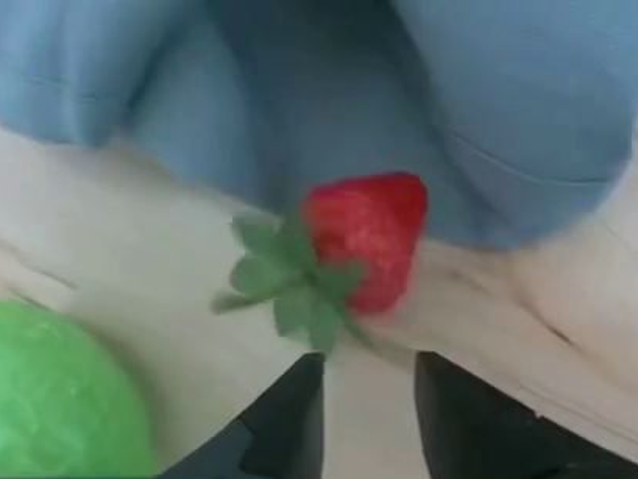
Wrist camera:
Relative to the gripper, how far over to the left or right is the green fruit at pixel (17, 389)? Left: 7.3 centimeters.
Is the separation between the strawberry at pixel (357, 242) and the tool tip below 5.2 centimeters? Yep.
